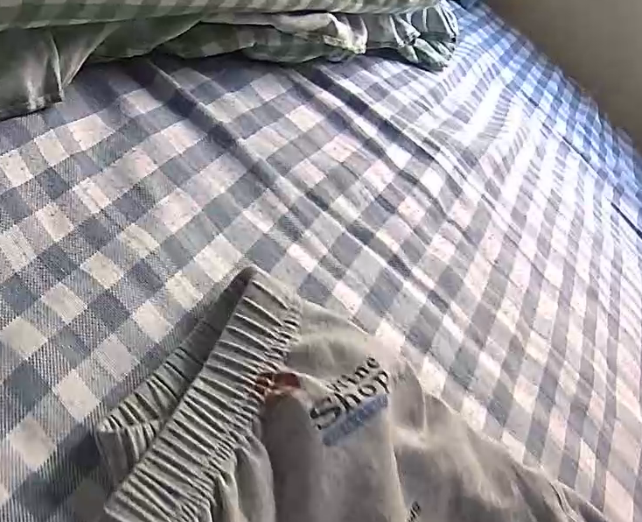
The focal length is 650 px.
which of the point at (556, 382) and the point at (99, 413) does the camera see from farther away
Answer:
point at (556, 382)
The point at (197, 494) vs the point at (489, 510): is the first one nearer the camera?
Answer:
Yes.
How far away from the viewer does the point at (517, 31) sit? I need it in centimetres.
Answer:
98.6
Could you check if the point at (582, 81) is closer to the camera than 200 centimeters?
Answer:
Yes.
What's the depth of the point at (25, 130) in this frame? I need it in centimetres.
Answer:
27.6
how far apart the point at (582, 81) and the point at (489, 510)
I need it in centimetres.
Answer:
94.6
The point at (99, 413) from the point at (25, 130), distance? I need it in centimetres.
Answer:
14.2
